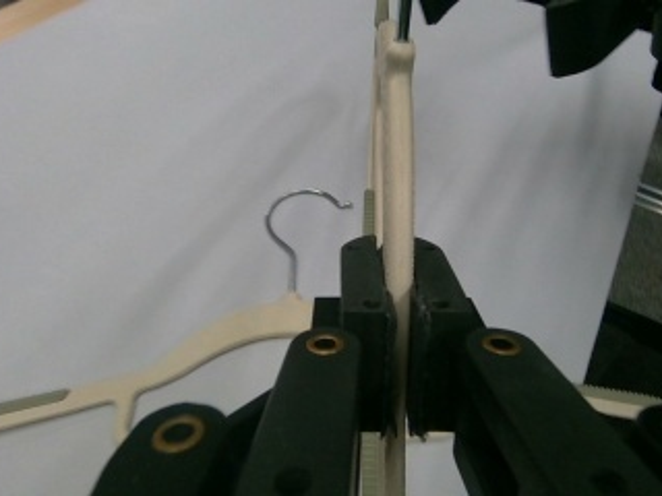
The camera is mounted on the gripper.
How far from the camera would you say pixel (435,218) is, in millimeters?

271 millimeters, roughly.

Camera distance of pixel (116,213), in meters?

Looks like 0.271 meters.

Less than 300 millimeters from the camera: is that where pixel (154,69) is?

no

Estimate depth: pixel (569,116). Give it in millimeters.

327 millimeters from the camera.

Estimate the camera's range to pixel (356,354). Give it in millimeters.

It's 68 millimeters away.

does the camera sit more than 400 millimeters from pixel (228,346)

no

